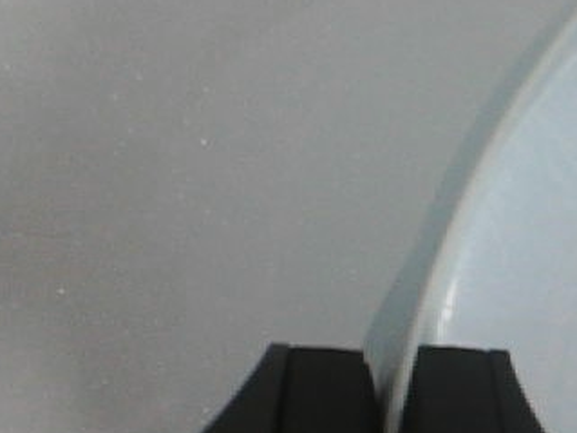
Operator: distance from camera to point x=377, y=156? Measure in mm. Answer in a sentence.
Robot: Relative to the camera, point x=377, y=156 sits at a depth of 182 millimetres.
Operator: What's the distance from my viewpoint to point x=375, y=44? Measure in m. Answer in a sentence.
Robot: Looking through the camera, point x=375, y=44 is about 0.181 metres away.
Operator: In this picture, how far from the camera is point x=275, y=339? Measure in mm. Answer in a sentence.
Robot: Along the camera's viewing axis, point x=275, y=339 is 181 millimetres out.
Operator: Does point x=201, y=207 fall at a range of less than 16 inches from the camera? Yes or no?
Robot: yes
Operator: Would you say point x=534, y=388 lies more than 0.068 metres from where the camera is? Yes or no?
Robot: yes
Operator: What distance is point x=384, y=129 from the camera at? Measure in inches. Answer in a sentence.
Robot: Seen from the camera, point x=384, y=129 lies at a depth of 7.2 inches.
